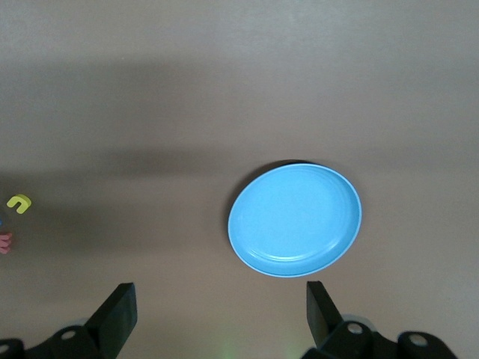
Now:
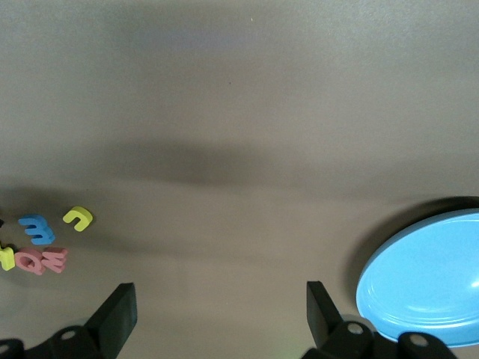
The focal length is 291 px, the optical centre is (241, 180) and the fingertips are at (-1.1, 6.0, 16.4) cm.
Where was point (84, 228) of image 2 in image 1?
[24, 210]
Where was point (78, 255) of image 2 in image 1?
[20, 236]
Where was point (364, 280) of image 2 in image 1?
[231, 227]
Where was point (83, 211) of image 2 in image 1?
[23, 197]
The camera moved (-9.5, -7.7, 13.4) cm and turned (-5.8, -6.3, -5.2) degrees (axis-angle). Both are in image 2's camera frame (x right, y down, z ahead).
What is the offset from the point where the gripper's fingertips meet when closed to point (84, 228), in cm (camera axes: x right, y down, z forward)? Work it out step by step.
Match in image 1: (24, 210)
Lens distortion: small
Without the rotation = (24, 210) rotated by (5.8, 6.3, 5.2) degrees = (70, 162)
Shift in y = 162 − 228 = -66 px
Pixels from centre = 162 − 180 = -18 px
Depth = (focal length × move down − pixels from centre × move ahead) / shift = (291 × (-7.7) − (-18) × 13.4) / (-66) = (-2240.7 − (-241.2)) / (-66) = -1999.5 / (-66) = 30.3 cm
Right of the camera ≈ -16.5 cm
Down from the camera ≈ 5.0 cm
From the fingertips = (right, down, depth) − fingertips = (-16.5, 5.0, 30.3) − (-1.1, 6.0, 16.4) = (-15.4, -1.0, 13.9) cm
Between the fingers? no
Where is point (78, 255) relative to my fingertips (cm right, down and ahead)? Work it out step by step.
Match in image 1: (20, 236)
Lens distortion: small
Without the rotation = (20, 236) rotated by (5.8, 6.3, 5.2) degrees = (66, 186)
Shift in y = 186 − 255 = -69 px
Pixels from centre = 186 − 180 = 6 px
Depth = (focal length × move down − pixels from centre × move ahead) / shift = (291 × (-7.7) − 6 × 13.4) / (-69) = (-2240.7 − 80.4) / (-69) = -2321.1 / (-69) = 33.6 cm
Right of the camera ≈ -19.1 cm
Down from the camera ≈ 8.8 cm
From the fingertips = (right, down, depth) − fingertips = (-19.1, 8.8, 33.6) − (-1.1, 6.0, 16.4) = (-18.0, 2.8, 17.2) cm
Between the fingers? no
